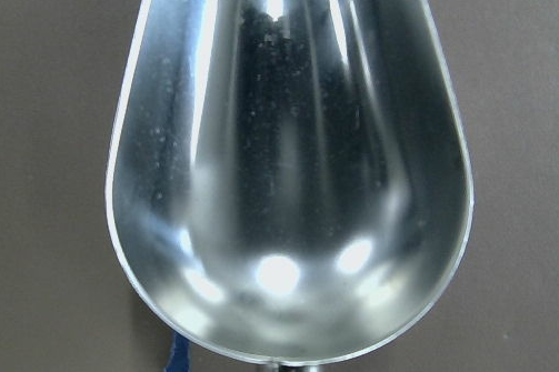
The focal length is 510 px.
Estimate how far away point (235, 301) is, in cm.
14.7
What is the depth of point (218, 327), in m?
0.141
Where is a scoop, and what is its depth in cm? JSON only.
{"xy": [288, 193], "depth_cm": 15.6}
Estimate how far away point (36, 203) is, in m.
0.196
